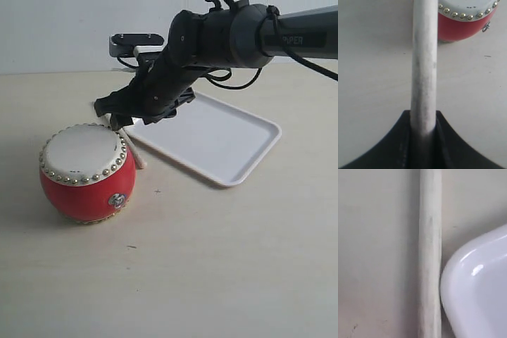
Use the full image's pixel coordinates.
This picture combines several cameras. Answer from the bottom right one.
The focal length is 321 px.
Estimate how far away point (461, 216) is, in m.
0.204
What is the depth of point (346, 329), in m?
0.205
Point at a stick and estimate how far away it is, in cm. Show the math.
Position in the image: (429, 304)
Opposite edges: (419, 297), (439, 297)
Apparent size = 439 - 419 = 20 px
Physical size ≈ 1.1 cm
Distance = focal length × physical size / apparent size = 321 × 1.1 / 20 = 17.7 cm
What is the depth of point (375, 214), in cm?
21.9
